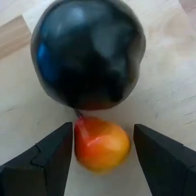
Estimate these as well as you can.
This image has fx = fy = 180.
The small orange-red fruit at (x=80, y=144) sideways from the fingers: how far in centimetres? Answer: I'd say 1.4cm left.
Sideways, where's the dark round plum at (x=87, y=51) compared to the fingertips in centimetres? Answer: Close to 1.0cm left.
